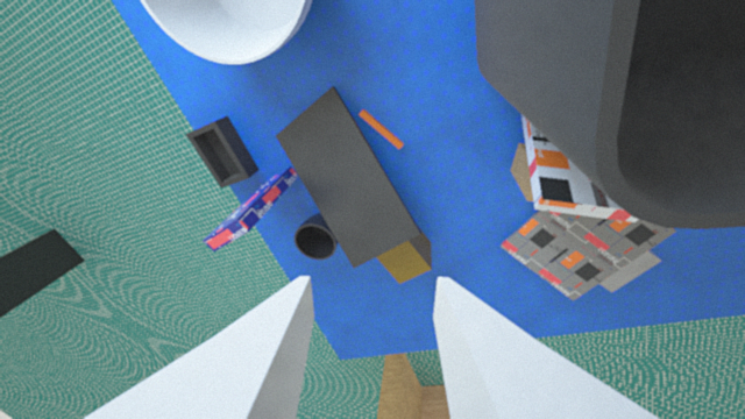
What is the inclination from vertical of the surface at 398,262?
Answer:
approx. 90°
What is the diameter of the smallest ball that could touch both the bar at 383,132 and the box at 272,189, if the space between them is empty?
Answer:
approx. 133 millimetres
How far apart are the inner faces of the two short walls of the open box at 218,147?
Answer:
approx. 72 millimetres
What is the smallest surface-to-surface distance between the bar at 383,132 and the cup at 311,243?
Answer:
approx. 147 millimetres
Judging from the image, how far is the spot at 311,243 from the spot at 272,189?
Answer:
approx. 124 millimetres
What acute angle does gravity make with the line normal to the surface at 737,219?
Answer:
approx. 0°
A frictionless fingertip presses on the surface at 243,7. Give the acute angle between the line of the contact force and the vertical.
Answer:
approx. 0°
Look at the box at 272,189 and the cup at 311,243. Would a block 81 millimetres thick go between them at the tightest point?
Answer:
no
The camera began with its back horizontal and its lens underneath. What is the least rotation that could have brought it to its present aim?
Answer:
approx. 31°
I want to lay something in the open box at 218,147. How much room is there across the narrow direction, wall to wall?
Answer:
approx. 38 millimetres
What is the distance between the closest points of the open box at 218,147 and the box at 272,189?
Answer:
approx. 21 millimetres
